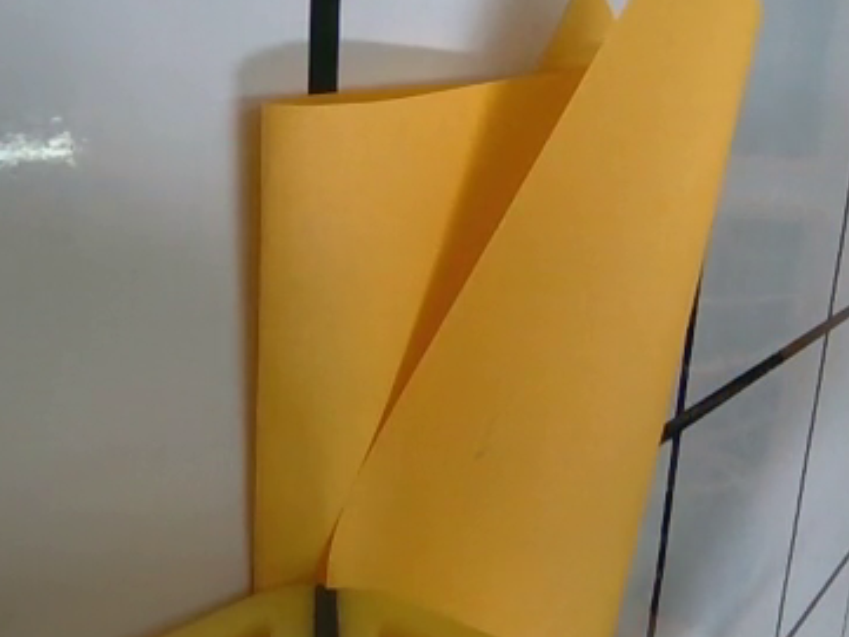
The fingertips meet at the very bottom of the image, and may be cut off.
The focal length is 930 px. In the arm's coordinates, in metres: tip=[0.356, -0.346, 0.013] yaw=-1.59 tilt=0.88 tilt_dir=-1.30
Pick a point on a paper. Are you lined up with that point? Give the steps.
Paper: pixel (483, 250)
Where the gripper would land if lowered straight down: (298, 620)
Offset right in the image ≈ 0.021 m
Offset up in the image ≈ 0.036 m
Image right, in the arm's axes = (cos(yaw), sin(yaw)) = (cos(-1.59), sin(-1.59)) = (-0.019, -1.000)
Image up, in the arm's axes = (-sin(yaw), cos(yaw)) = (1.000, -0.019)
Move = offset right × image right + offset up × image up = 0.021 × (-0.019, -1.000) + 0.036 × (1.000, -0.019) = (0.036, -0.022) m
Target = tip + move = (0.356, -0.346) + (0.036, -0.022) = (0.392, -0.368) m
Length of the move = √(0.036² + (-0.022)²) = 0.042 m
Lined up (within 0.02 m)? 0.042 ≥ 0.02, so no
